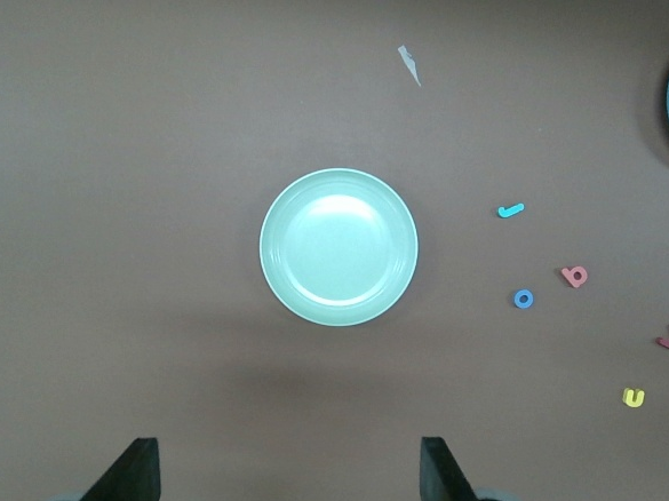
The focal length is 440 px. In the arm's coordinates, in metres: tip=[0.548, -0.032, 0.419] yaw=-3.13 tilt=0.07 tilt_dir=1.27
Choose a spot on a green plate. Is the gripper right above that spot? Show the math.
Green plate: pixel (339, 246)
Spot straight below the gripper: (318, 277)
Gap right in the picture: about 0.027 m
Gap up in the picture: about 0.040 m
Picture right, in the arm's axes = (cos(yaw), sin(yaw)) = (cos(-3.13), sin(-3.13)) = (-1.000, -0.012)
Picture up, in the arm's axes = (-sin(yaw), cos(yaw)) = (0.012, -1.000)
Move = gap right * picture right + gap up * picture up = 0.027 * (-1.000, -0.012) + 0.040 * (0.012, -1.000) = (-0.027, -0.040) m
Target = tip + move = (0.548, -0.032) + (-0.027, -0.040) = (0.521, -0.072) m
Distance to move = sqrt((-0.027)^2 + (-0.040)^2) = 0.048 m
Lined up (within 0.02 m)? 0.048 >= 0.02, so no
